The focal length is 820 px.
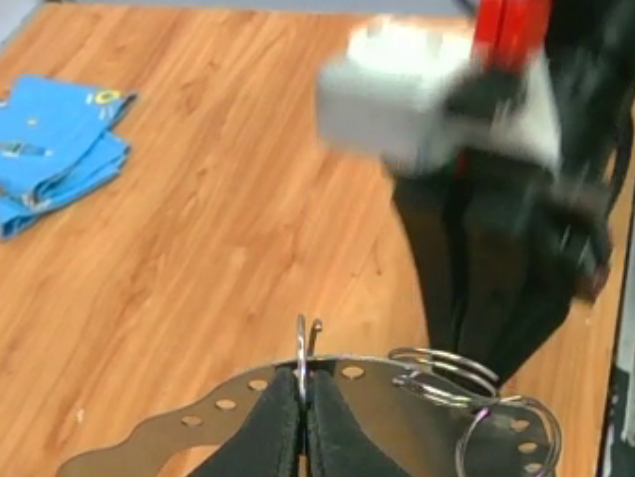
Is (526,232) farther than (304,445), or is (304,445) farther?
(526,232)

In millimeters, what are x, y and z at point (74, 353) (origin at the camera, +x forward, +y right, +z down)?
(625, -189, 89)

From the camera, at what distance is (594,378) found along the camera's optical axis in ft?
1.767

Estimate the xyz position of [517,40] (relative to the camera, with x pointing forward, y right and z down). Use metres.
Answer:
(0.224, 0.054, -0.053)

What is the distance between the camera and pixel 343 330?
600mm

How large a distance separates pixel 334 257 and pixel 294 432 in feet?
1.764

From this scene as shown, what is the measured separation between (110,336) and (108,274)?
0.067 meters

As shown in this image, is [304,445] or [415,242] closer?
[304,445]

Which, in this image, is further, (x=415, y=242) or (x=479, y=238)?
(x=415, y=242)

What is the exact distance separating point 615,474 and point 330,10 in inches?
25.21

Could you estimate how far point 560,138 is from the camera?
27.8 cm

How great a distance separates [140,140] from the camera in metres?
0.795

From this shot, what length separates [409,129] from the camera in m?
0.235

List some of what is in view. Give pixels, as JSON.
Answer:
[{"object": "small wire rings", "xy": [505, 449]}]

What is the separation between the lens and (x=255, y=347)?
0.601 metres

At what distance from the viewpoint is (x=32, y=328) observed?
2.128 feet

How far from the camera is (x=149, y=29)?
0.935 meters

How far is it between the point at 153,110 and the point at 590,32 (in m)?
0.598
